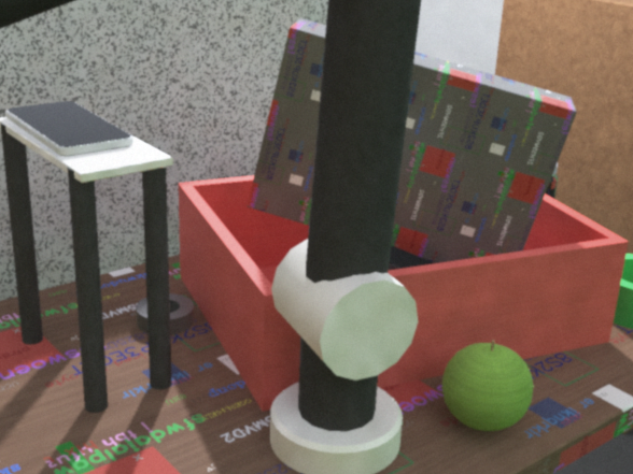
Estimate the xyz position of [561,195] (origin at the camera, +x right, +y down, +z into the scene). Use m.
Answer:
(0.646, -0.111, 2.369)

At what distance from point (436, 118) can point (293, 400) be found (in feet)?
1.06

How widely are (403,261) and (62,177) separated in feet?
1.63

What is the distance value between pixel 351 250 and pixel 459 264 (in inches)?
8.18

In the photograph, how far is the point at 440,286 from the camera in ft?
2.82

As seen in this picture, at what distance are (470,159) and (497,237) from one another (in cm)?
9.1

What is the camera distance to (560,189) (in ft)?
7.77

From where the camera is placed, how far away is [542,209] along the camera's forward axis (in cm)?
104.4

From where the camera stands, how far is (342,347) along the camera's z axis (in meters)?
0.70

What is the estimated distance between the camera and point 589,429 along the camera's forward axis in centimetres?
83.0

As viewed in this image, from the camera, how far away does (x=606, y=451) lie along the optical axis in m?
2.31

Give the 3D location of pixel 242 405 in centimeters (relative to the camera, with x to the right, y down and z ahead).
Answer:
(-6.9, 15.8, 84.3)

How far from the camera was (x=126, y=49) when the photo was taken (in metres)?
1.18

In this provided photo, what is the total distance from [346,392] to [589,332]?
0.35 metres

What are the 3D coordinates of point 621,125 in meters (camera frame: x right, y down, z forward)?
(0.741, -0.272, 2.180)

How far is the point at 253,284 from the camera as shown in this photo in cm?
81.5

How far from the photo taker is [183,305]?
3.215ft
